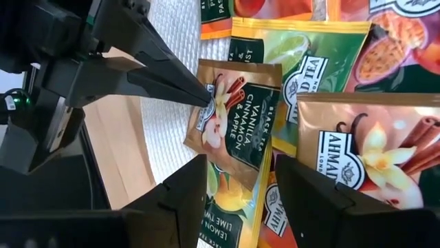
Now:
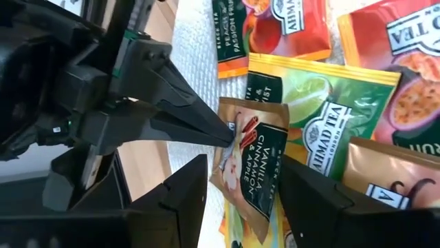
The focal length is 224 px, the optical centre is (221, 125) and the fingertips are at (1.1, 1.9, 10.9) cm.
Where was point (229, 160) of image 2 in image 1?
[211, 121]
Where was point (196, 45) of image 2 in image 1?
[178, 6]
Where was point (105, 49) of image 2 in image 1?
out of view
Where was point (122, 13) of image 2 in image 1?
out of view
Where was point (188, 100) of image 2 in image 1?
[168, 56]
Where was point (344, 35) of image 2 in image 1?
out of view
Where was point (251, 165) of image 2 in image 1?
[239, 123]
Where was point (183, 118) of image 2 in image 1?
[162, 73]
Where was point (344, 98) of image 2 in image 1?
[321, 51]
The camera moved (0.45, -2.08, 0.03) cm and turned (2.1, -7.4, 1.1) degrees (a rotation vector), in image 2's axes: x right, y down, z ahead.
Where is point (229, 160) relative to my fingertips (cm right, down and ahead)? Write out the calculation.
In image 1: (211, 121)
Lens distortion: small
Without the rotation = (211, 121) rotated by (-2.1, 7.4, -1.1) degrees = (240, 129)
Parallax in y = 129 - 160 = -31 px
Pixels from centre = 129 - 125 = 4 px
Depth = (focal length · move down - pixels from centre · move ahead) / parallax = (224 · (-2.08) - 4 · 0.03) / (-31) = (-465.92 - 0.12) / (-31) = -466.04 / (-31) = 15.0 cm
Right of the camera = (x - centre x) · depth / focal length = (229 - 221) · 15.0 / 224 = 0.5 cm
Down from the camera = (y - centre y) · depth / focal length = (160 - 125) · 15.0 / 224 = 2.3 cm
Offset = (right, down, depth) - fingertips = (0.5, 2.3, 15.0) - (1.1, 1.9, 10.9) = (-0.6, 0.4, 4.1) cm
Would closing now pinch that exact spot? no
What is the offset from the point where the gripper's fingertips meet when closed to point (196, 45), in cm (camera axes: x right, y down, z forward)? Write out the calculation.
In image 1: (178, 6)
Lens distortion: small
Without the rotation = (178, 6) rotated by (-2.1, 7.4, -1.1) degrees = (206, 19)
Parallax in y = 19 - 45 = -26 px
Pixels from centre = 19 - 125 = -106 px
Depth = (focal length · move down - pixels from centre · move ahead) / parallax = (224 · (-2.08) - (-106) · 0.03) / (-26) = (-465.92 - (-3.18)) / (-26) = -462.74 / (-26) = 17.8 cm
Right of the camera = (x - centre x) · depth / focal length = (196 - 221) · 17.8 / 224 = -2.0 cm
Down from the camera = (y - centre y) · depth / focal length = (45 - 125) · 17.8 / 224 = -6.4 cm
Offset = (right, down, depth) - fingertips = (-2.0, -6.4, 17.8) - (1.1, 1.9, 10.9) = (-3.1, -8.3, 6.9) cm
Would closing now pinch that exact spot? no
